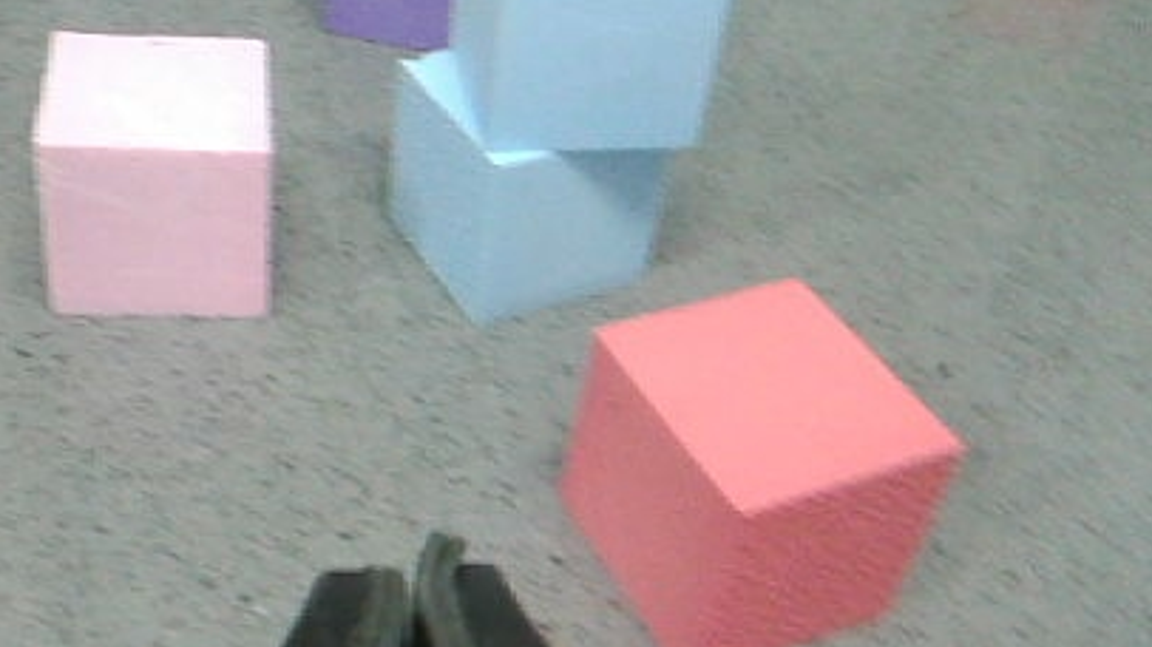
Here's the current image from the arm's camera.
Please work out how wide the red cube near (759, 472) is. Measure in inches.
3.2 inches.
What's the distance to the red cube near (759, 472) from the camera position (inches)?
11.8 inches.
